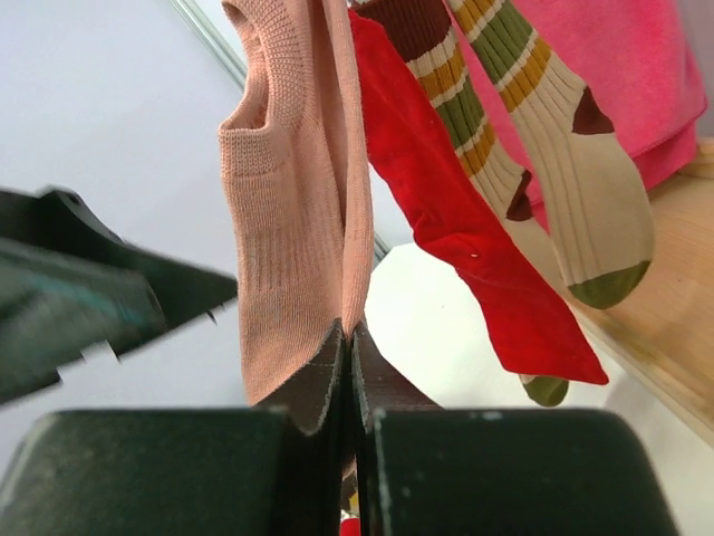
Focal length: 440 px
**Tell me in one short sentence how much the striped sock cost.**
I can't tell what the striped sock cost from a photo.

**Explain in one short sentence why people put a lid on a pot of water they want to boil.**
A lid traps heat and steam, so the water boils sooner.

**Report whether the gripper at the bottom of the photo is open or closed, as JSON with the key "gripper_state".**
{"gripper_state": "closed"}

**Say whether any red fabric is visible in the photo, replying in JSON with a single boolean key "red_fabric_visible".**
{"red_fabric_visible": true}

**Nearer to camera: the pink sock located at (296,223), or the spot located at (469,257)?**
Looks like the pink sock.

